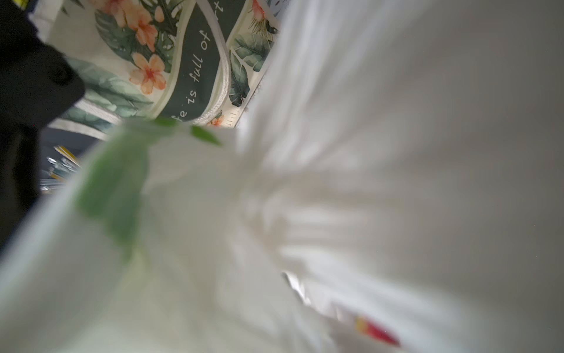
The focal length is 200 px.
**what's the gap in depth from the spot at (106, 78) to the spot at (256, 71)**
15.6cm

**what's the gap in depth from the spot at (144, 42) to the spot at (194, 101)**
7.4cm

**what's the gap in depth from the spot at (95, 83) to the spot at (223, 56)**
10.3cm

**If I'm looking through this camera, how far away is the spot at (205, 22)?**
26.2cm

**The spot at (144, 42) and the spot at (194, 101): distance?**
8.5cm

